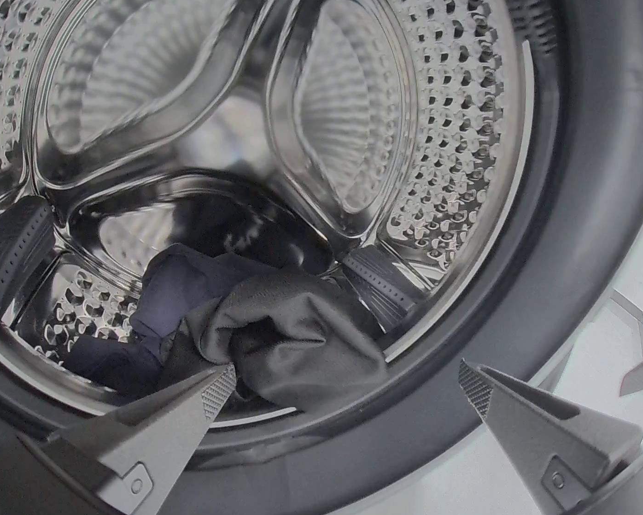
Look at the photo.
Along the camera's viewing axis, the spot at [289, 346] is 14 cm out.
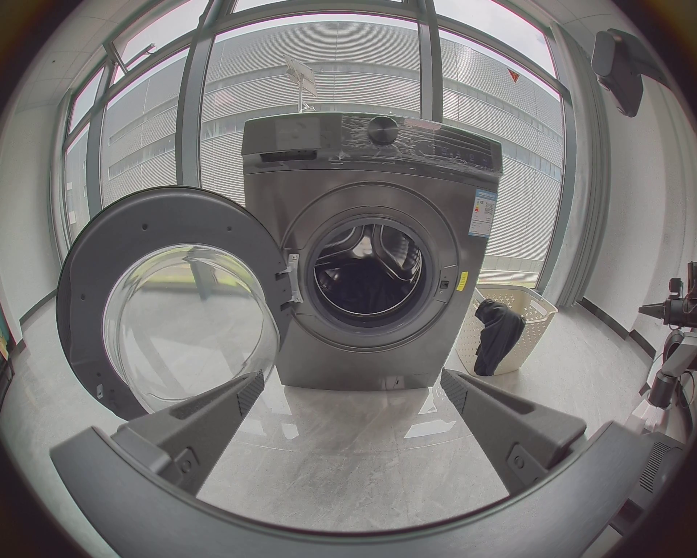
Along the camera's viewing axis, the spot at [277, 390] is 63 cm out.
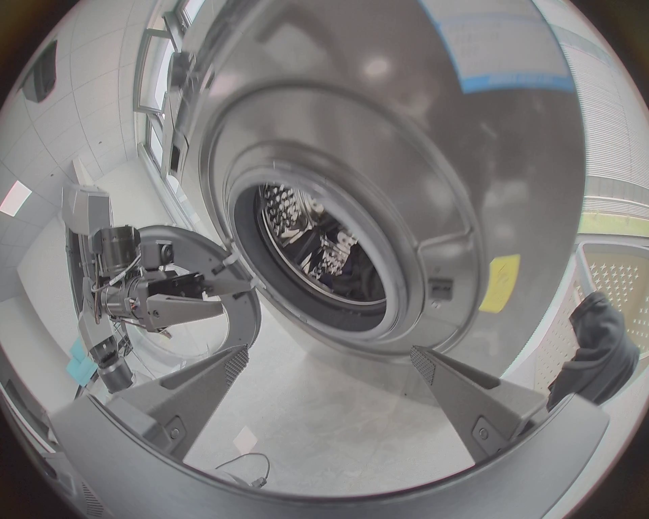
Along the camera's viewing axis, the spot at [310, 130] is 11 cm out.
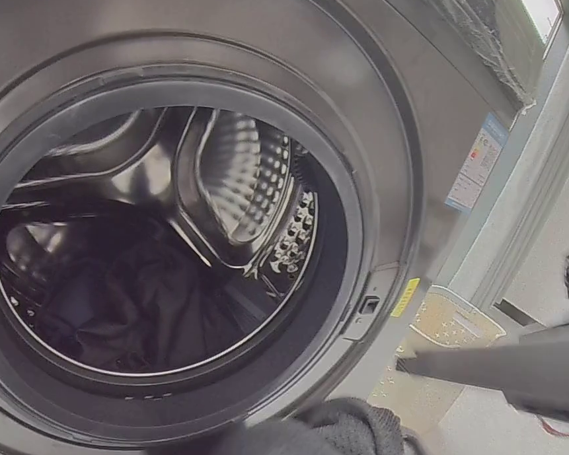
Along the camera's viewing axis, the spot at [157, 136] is 45 cm out.
